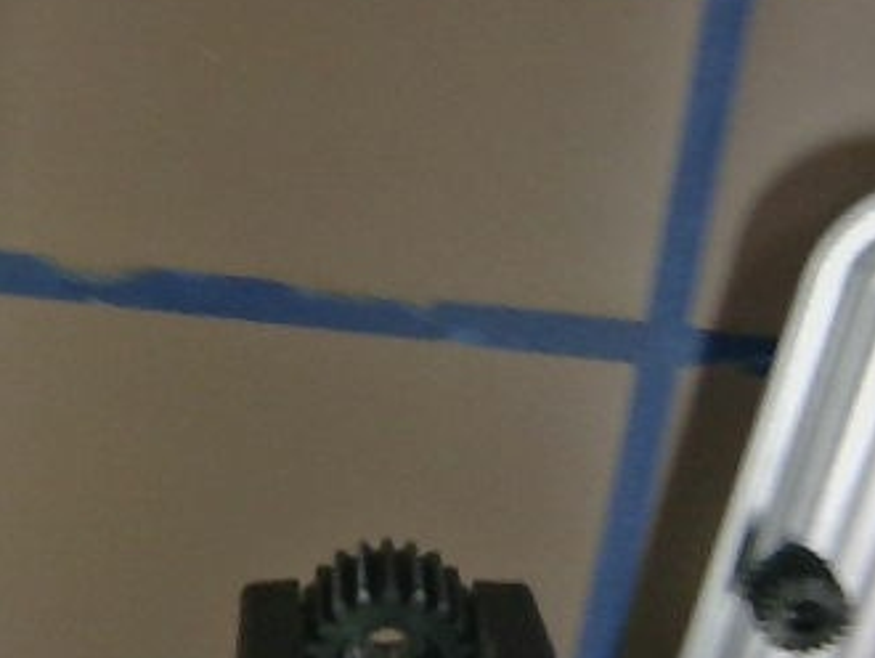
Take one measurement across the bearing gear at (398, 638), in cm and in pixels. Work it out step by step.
Physical span ≈ 1.8 cm
Opposite edges: (308, 648), (469, 632)
Span in pixels = √((469 - 308)² + (648 - 632)²) = 162 px
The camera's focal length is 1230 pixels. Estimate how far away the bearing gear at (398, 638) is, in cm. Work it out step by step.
Distance = focal length × physical span / span in pixels = 1230 × 1.8 / 162 = 13.7 cm
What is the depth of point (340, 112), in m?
0.26
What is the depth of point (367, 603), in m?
0.14
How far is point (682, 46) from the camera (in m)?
0.26
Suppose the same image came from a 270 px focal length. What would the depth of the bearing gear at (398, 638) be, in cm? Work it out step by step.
Distance = focal length × physical span / span in pixels = 270 × 1.8 / 162 = 3.0 cm
